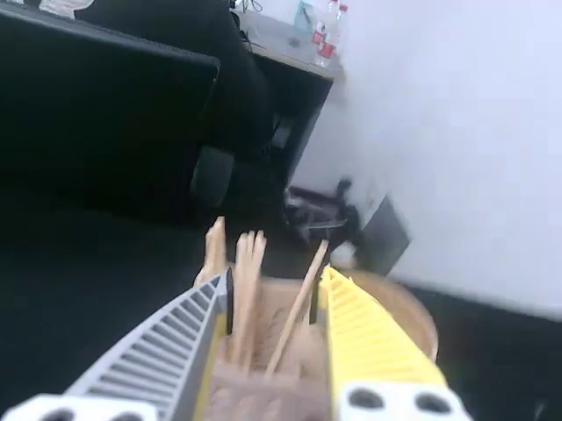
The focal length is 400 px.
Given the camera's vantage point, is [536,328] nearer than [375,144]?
Yes

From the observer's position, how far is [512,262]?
2.567ft

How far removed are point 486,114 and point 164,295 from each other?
81.0cm

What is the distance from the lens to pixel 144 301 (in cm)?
41.4

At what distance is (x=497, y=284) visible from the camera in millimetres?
806

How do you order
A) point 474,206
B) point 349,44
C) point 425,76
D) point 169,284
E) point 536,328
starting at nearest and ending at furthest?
point 169,284 → point 536,328 → point 474,206 → point 425,76 → point 349,44

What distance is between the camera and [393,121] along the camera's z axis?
122.0 centimetres

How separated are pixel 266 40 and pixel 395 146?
1.658 ft

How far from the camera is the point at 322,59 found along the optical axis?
1.290m

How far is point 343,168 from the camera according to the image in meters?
1.457

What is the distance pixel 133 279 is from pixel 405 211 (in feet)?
2.791

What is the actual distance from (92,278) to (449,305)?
445 millimetres

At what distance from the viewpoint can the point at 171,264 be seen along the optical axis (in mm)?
463

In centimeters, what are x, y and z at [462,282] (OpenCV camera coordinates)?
(42.5, 17.3, 89.0)

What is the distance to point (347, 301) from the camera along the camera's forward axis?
0.107 m

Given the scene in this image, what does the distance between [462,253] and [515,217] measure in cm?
14.9

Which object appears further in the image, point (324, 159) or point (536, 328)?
point (324, 159)

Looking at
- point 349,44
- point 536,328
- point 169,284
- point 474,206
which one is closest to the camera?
point 169,284

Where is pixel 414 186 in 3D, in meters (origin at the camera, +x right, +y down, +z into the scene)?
(0.387, -0.050, 1.081)

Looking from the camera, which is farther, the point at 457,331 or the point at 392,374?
the point at 457,331

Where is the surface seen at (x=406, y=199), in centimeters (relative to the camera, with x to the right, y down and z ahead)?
(37.5, -1.5, 110.6)

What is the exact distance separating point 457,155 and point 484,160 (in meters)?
0.082

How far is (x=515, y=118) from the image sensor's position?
2.683 feet
